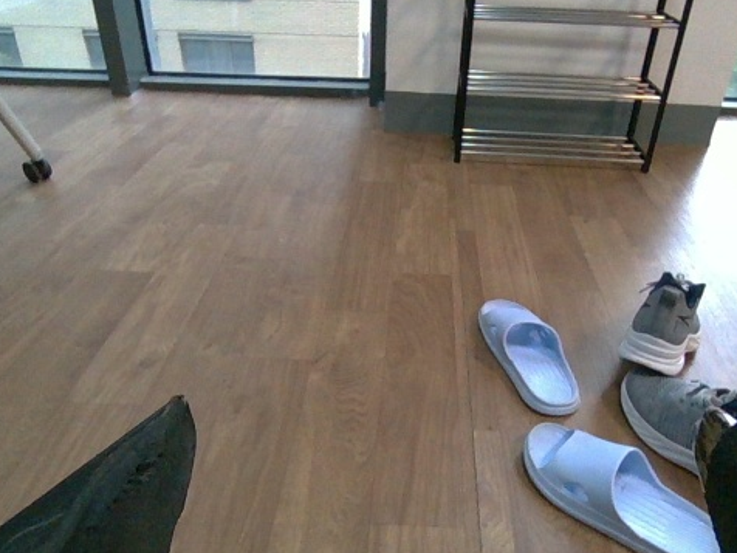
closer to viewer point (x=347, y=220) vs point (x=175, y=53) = point (x=347, y=220)
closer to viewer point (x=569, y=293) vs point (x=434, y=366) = point (x=434, y=366)
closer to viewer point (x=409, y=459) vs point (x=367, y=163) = point (x=409, y=459)
